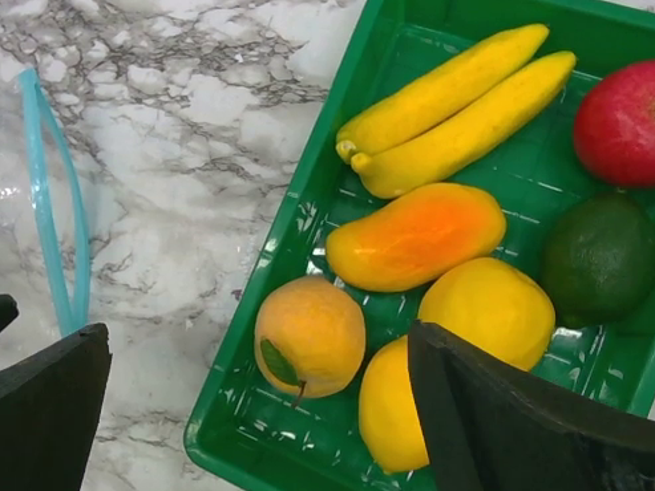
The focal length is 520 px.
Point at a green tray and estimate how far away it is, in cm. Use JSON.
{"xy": [300, 458], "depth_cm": 38.1}
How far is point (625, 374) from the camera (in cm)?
31.7
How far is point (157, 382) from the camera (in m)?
0.413
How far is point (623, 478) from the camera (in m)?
0.057
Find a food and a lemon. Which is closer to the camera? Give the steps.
Food: at (440, 226), depth ~ 33.0 cm
Lemon: at (484, 301), depth ~ 30.0 cm
Depths: 30.0 < 33.0
Answer: lemon
